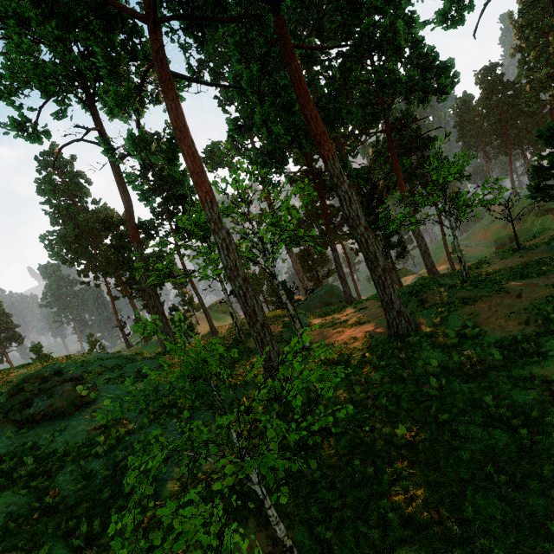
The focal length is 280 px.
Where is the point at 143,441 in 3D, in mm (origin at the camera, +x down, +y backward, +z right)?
(5658, -9555, -4613)

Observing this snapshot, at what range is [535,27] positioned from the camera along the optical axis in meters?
47.1

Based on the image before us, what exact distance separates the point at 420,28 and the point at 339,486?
20.9 m

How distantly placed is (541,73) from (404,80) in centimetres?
4106

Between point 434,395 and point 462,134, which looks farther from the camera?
point 462,134

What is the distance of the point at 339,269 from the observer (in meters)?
28.3

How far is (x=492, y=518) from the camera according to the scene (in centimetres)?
501

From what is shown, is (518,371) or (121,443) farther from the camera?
(121,443)

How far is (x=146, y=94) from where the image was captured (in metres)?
25.3

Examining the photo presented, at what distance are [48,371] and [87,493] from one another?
18.1 feet

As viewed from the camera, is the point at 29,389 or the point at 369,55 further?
the point at 369,55

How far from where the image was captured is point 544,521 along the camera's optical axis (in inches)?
177

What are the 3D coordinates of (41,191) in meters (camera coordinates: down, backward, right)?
(-15.13, -49.16, -41.86)

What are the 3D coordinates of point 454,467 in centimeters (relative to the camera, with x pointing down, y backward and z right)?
(426, -619, 397)

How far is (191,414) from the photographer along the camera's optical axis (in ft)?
39.8

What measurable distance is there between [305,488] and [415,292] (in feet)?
47.1

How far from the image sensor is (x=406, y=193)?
1686 cm

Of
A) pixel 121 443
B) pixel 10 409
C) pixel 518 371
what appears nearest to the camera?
pixel 518 371

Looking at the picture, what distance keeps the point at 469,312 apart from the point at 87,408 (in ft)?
55.3

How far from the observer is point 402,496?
235 inches

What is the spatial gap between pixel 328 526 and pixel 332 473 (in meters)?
1.30

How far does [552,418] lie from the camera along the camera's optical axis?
20.7 ft

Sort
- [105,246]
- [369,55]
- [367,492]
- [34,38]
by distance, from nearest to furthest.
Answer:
[367,492] < [34,38] < [369,55] < [105,246]
